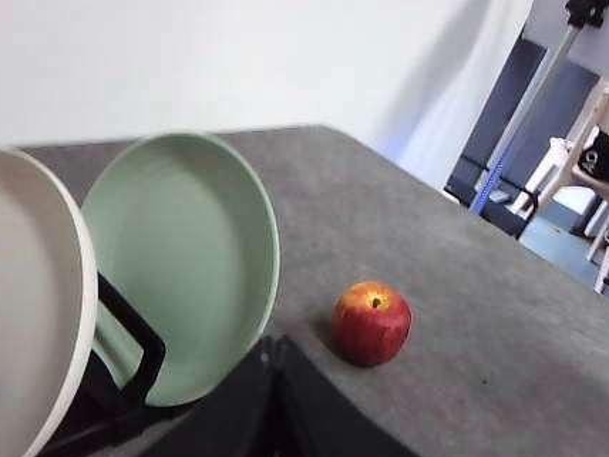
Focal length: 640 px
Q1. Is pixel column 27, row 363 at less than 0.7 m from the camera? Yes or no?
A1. yes

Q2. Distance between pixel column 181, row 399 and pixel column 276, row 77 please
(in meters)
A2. 0.673

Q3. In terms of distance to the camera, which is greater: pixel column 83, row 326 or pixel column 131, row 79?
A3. pixel column 131, row 79

